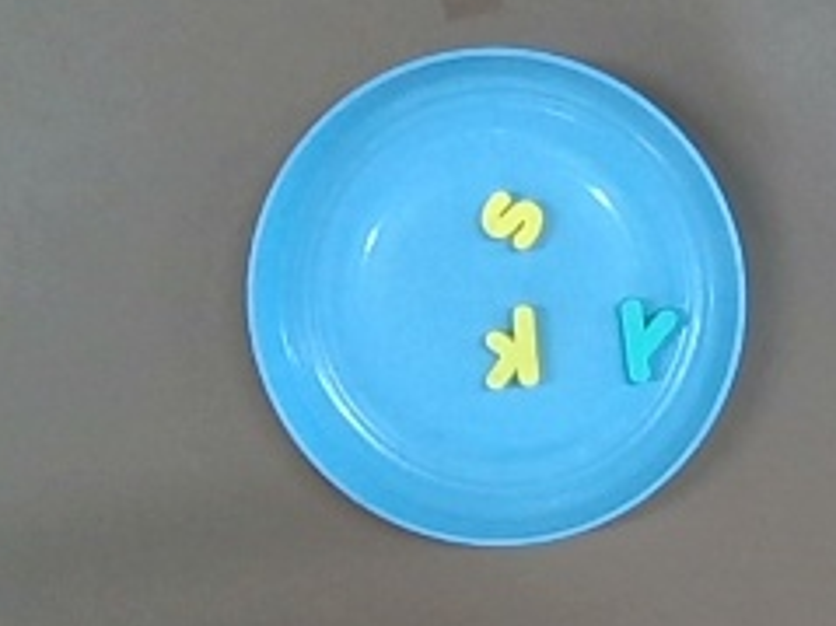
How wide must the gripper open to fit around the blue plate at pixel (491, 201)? 19.7 cm
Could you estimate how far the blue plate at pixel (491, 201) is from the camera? 55.1 cm
